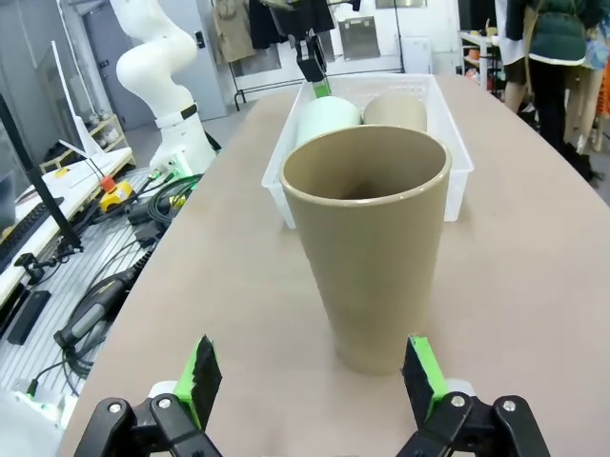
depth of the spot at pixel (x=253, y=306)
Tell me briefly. It's roughly 0.32 meters from the lens.
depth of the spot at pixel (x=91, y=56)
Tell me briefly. It's roughly 3.49 meters from the lens.
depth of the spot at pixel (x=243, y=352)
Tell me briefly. It's roughly 0.28 meters from the lens.
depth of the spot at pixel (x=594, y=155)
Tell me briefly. It's roughly 1.90 meters from the lens.
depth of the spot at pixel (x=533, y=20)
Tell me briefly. It's roughly 1.22 meters from the lens.
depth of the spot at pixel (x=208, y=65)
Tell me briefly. It's roughly 3.37 meters from the lens.
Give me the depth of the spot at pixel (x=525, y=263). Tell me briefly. 0.29 meters from the camera.
